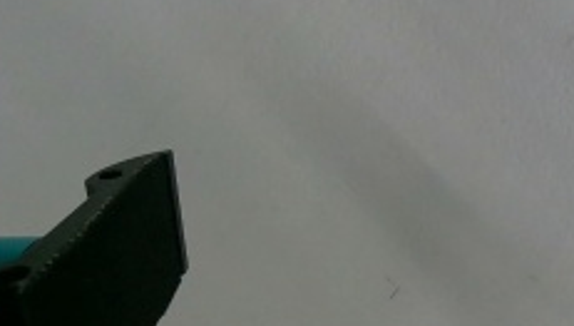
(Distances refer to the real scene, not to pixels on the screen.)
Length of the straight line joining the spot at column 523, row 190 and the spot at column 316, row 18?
about 0.101 metres
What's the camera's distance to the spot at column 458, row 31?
about 0.195 metres
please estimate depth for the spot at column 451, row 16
about 0.195 metres
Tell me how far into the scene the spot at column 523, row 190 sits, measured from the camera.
about 0.193 metres
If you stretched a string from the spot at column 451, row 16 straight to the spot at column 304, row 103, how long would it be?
about 0.065 metres
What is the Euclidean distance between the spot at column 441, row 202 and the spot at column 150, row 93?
about 0.118 metres
